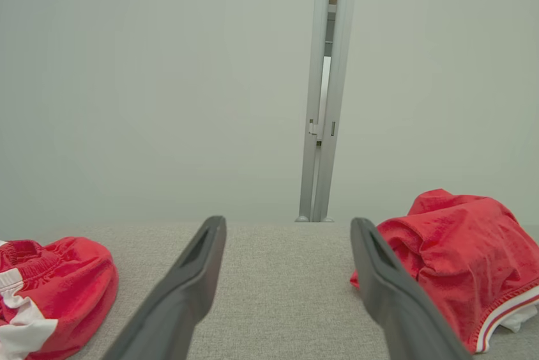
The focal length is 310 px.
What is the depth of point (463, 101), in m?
0.79
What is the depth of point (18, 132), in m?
0.72
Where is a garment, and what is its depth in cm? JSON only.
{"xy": [464, 248], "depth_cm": 27.8}
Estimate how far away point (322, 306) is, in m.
0.33
